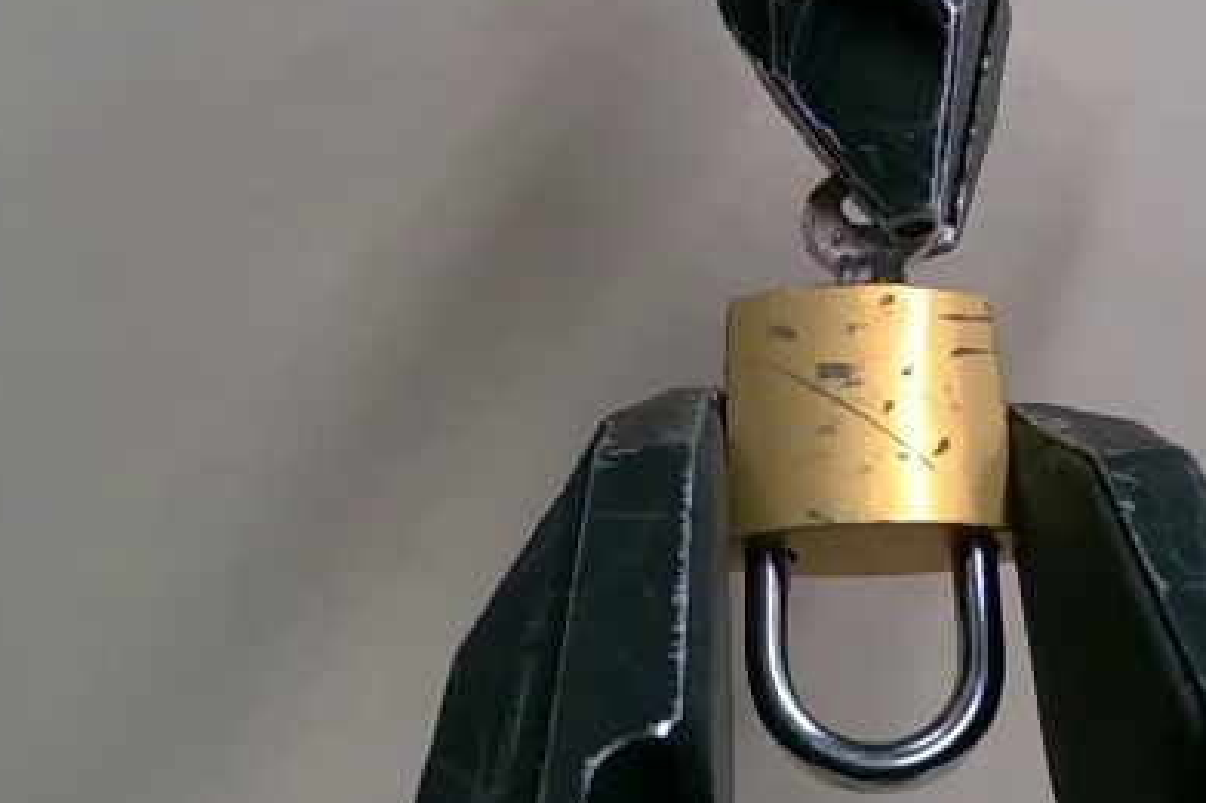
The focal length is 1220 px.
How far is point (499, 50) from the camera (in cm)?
24.9
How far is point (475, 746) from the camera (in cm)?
6.1
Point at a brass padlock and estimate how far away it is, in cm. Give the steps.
Location: (869, 419)
Edges: (867, 284), (867, 786)
Apparent size = 786 - 284 = 502 px
Real size ≈ 3.9 cm
Depth = focal length × real size / apparent size = 1220 × 3.9 / 502 = 9.5 cm
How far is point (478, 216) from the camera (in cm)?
22.5
